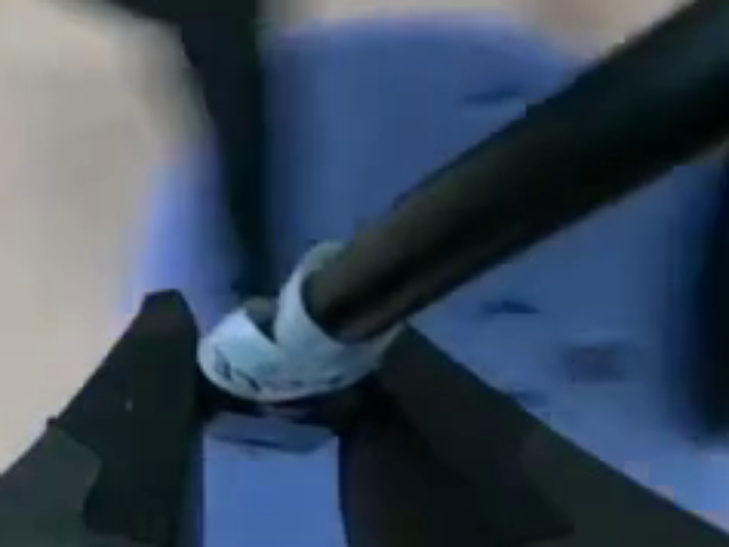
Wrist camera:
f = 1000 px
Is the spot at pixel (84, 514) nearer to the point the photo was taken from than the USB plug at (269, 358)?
Yes

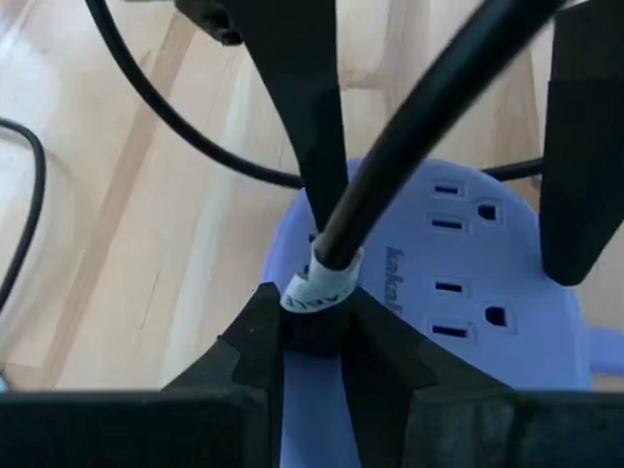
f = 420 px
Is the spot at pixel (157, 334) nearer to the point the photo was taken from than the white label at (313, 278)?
No

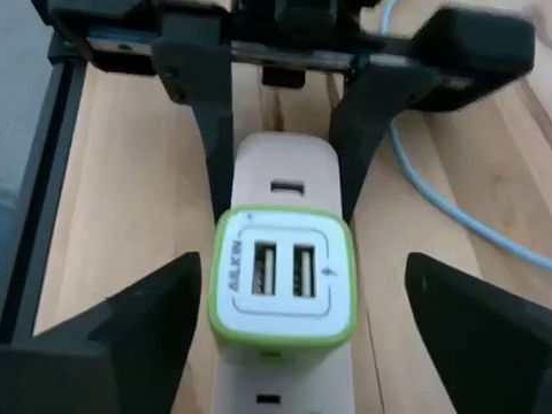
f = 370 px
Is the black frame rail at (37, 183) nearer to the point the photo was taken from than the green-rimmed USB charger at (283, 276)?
No

